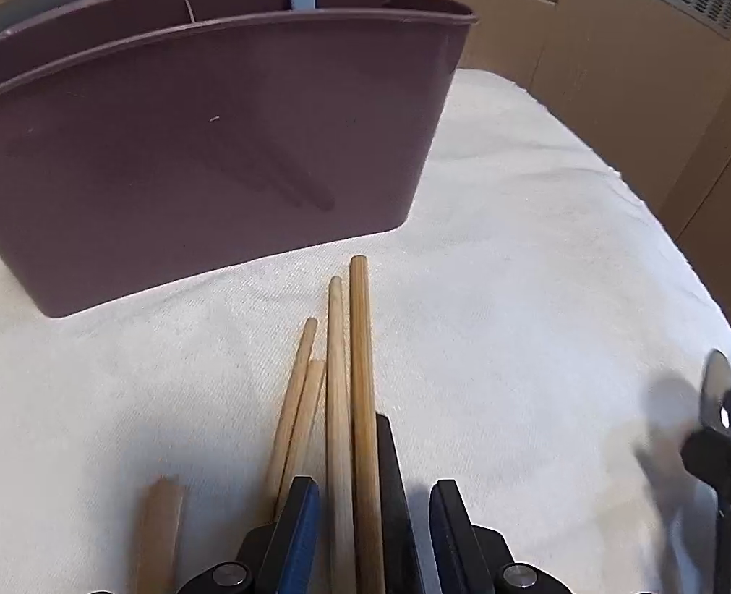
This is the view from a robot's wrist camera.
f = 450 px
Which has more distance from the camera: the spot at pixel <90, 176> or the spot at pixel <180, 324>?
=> spot at pixel <180, 324>
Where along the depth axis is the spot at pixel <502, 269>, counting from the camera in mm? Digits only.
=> 193
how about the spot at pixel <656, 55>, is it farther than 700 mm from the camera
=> No.
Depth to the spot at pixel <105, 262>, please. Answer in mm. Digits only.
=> 148
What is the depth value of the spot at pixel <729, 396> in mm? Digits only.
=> 127
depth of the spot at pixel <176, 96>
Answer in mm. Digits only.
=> 112
